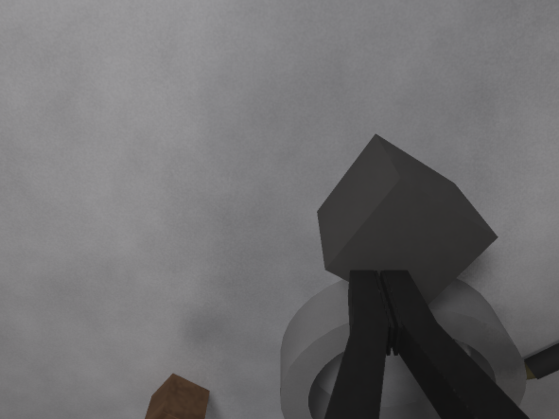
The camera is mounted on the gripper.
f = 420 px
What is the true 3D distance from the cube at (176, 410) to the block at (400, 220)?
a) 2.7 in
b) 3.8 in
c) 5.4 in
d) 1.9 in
c) 5.4 in
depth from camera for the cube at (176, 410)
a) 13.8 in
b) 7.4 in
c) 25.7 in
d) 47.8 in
b) 7.4 in
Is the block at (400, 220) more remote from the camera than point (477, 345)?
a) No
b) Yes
a) No
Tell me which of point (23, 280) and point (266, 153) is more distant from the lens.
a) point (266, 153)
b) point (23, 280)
b) point (23, 280)
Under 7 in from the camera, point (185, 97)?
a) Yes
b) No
a) Yes
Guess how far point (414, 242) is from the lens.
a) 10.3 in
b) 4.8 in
b) 4.8 in
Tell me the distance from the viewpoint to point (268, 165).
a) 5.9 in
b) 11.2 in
a) 5.9 in
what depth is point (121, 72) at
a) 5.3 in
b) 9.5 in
a) 5.3 in
